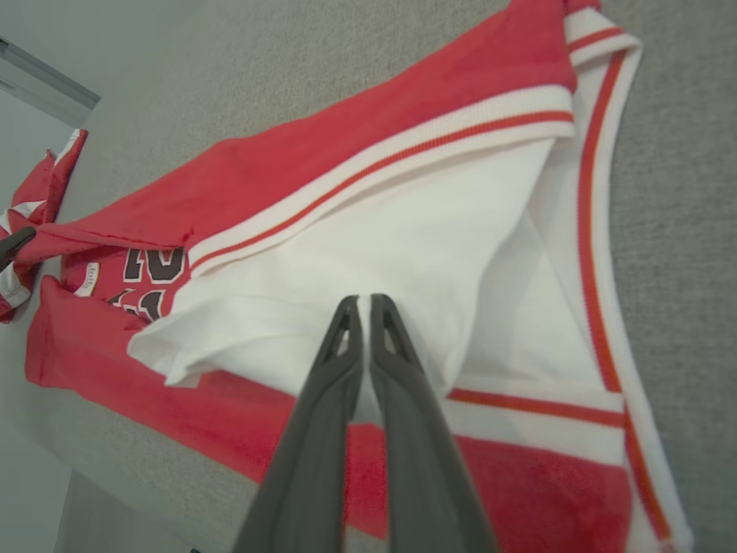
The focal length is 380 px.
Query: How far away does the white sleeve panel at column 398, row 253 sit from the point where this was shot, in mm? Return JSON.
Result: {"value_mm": 118}
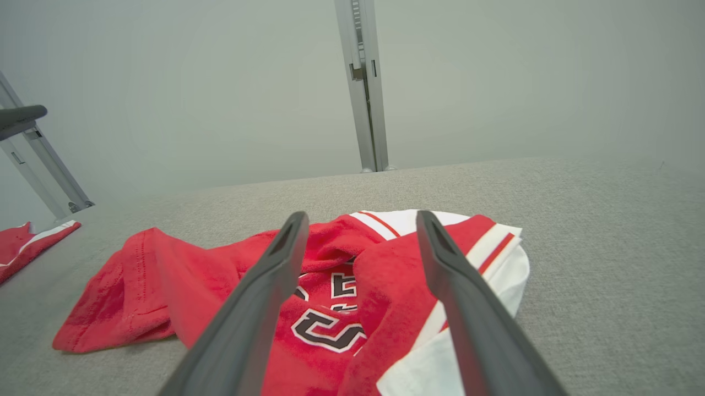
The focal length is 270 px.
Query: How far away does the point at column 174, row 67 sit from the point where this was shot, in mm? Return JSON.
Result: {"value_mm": 656}
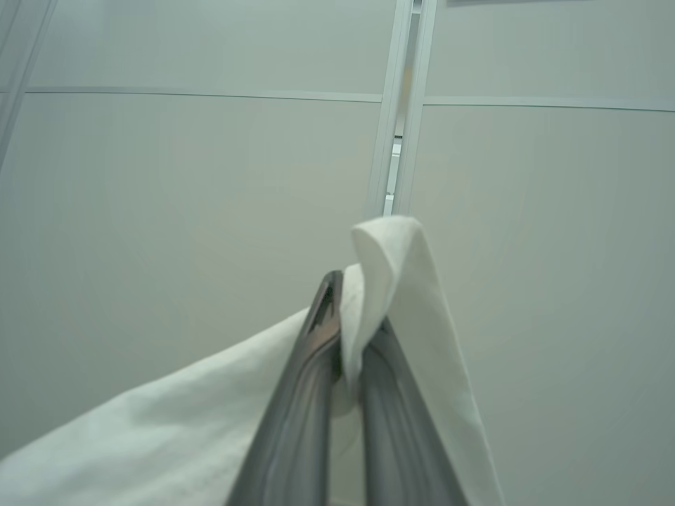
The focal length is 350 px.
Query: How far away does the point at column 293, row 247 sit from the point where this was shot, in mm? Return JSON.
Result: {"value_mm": 707}
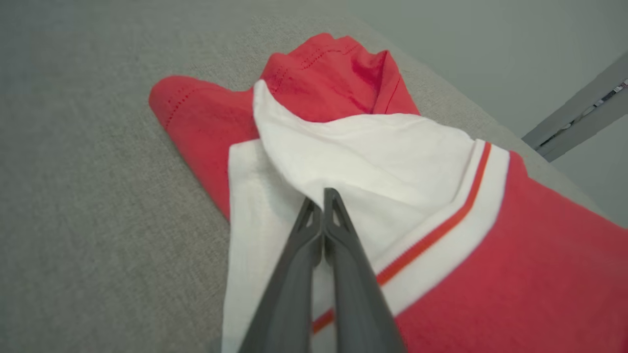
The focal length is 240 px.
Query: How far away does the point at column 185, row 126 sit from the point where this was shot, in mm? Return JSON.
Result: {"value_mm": 124}
